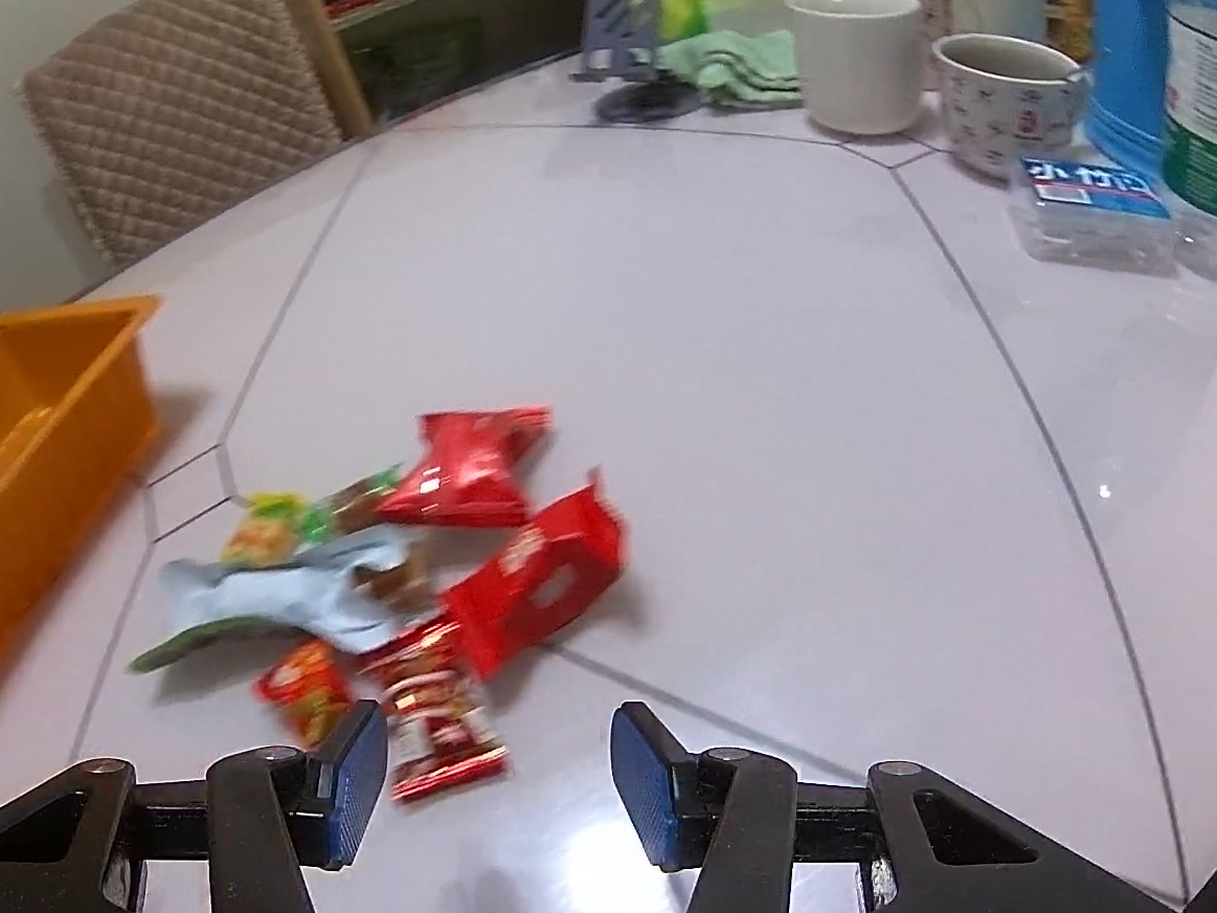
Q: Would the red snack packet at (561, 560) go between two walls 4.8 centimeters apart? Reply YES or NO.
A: YES
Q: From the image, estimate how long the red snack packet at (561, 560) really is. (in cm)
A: approx. 6.2 centimeters
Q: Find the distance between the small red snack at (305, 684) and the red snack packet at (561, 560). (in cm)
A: approx. 9.0 centimeters
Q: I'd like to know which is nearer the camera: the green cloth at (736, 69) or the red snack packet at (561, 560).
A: the red snack packet
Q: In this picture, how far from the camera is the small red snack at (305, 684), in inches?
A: approx. 9.4 inches
